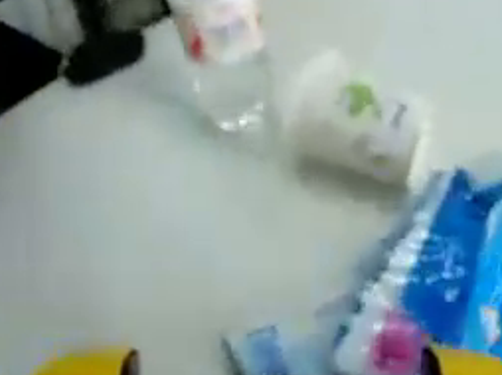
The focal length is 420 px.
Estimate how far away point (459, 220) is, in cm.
19.6
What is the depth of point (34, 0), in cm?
137.0
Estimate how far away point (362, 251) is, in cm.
22.8
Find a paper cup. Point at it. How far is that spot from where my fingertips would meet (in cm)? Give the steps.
Where the fingertips would meet: pixel (302, 335), depth ≈ 12.8 cm
Paper cup: pixel (340, 117), depth ≈ 23.2 cm
Ahead = object depth - fingertip depth = 23.2 - 12.8 = 10.4 cm
Right of the fingertips ≈ 3.0 cm
Down from the fingertips ≈ -8.2 cm
Distance = √(ahead² + right² + down²) = √(10.4² + 3.0² + (-8.2)²) = 13.6 cm
